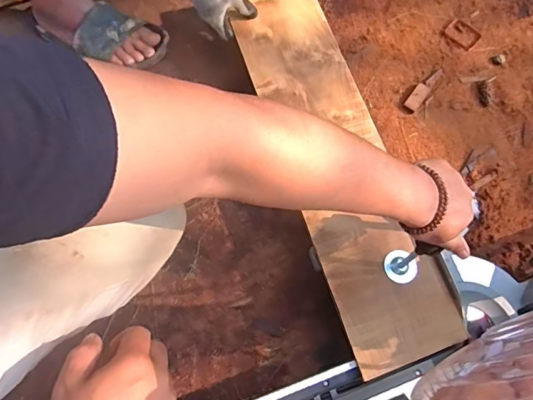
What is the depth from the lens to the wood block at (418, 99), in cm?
87.2
